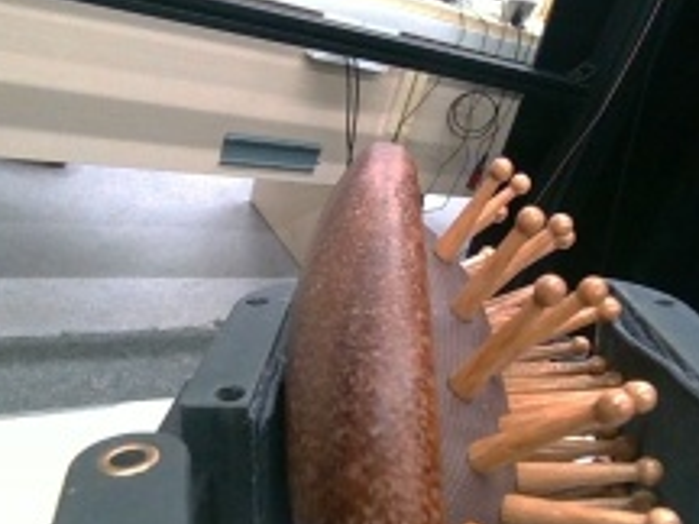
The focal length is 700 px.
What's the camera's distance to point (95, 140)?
1.30 m.
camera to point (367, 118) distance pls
1.49 m.
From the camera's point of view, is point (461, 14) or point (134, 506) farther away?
Point (461, 14).
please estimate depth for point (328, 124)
1.46 m.
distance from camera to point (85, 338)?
1.38 m.
